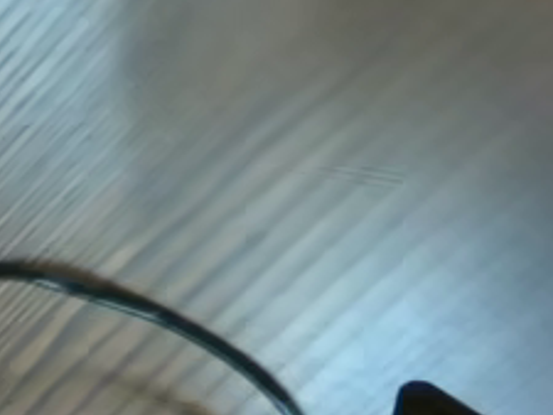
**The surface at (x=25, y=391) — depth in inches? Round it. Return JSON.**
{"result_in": 11}

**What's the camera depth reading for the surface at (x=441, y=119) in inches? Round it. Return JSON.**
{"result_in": 11}

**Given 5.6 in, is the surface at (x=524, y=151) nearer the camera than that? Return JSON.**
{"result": false}

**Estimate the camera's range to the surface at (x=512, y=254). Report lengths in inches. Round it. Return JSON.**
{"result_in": 12}

